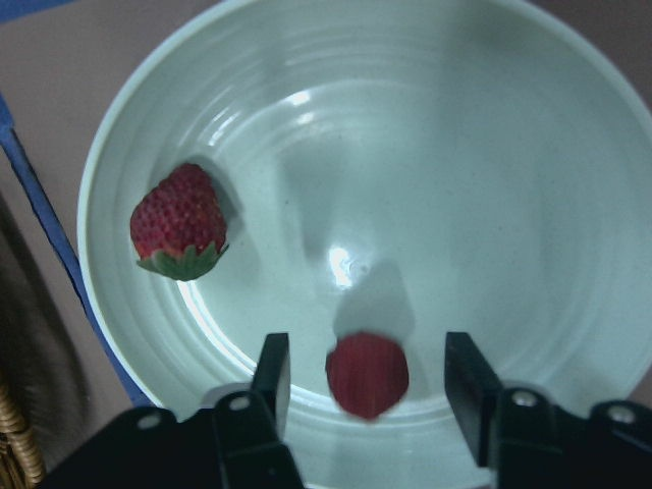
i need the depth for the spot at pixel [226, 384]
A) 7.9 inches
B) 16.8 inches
A

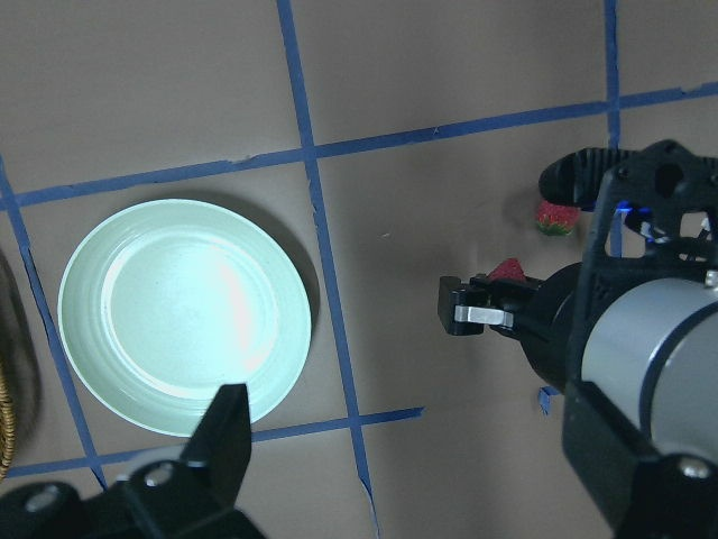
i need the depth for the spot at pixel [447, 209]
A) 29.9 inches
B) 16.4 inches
B

